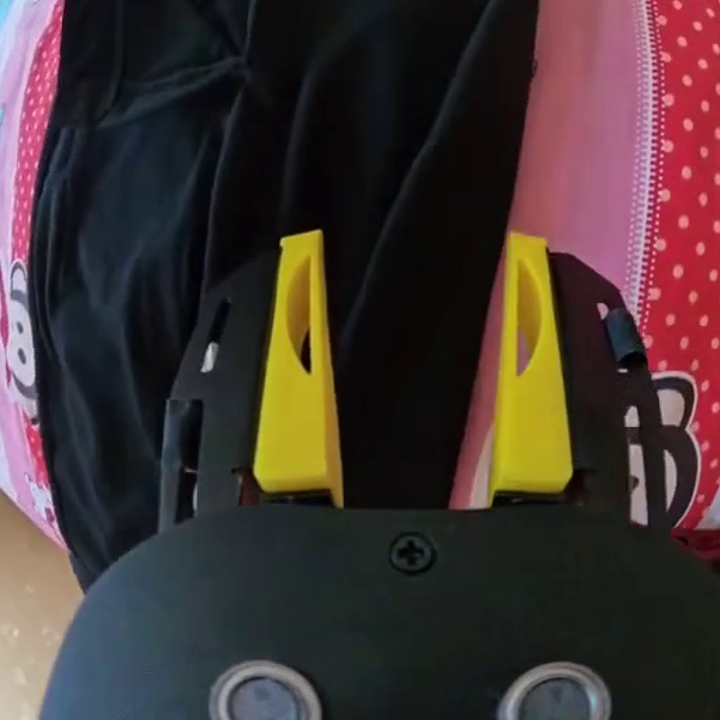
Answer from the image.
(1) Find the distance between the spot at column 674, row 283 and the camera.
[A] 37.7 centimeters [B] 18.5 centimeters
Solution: B
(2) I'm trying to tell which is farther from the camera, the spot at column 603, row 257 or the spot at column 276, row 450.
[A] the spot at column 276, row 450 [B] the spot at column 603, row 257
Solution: B
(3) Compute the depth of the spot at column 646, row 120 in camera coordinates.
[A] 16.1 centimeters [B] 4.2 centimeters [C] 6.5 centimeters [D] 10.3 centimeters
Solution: A
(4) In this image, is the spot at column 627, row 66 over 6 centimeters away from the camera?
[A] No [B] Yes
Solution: B
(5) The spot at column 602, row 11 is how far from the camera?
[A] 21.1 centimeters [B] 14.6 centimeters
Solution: B
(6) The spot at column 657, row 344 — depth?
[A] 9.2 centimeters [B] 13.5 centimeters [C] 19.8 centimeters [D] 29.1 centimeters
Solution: C
